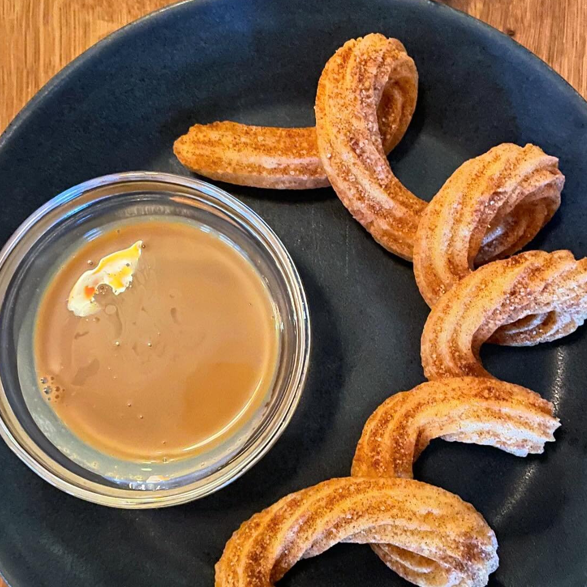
Report the point-to-point distance between the glass bowl rim located at column 260, row 431 and the dulce de leche dip located at column 156, row 341. Give it in cm. Leave out the unit. Answer: 4.2
Report the point-to-point distance between the small dipping bowl located at column 20, row 322 and the dark blue plate located at column 350, row 370. Give it in cm. Leave out the unit. Answer: 9.8
How much jaw opening does the dulce de leche dip require in cm? Leave out the unit. Answer: 7.2
Where along the depth axis is the dark blue plate located at column 350, row 370, counting from the camera in cm? Leave out the unit. Answer: 32.2
Range to the glass bowl rim located at column 260, row 431 in cm? Leave out the unit. Answer: 31.1
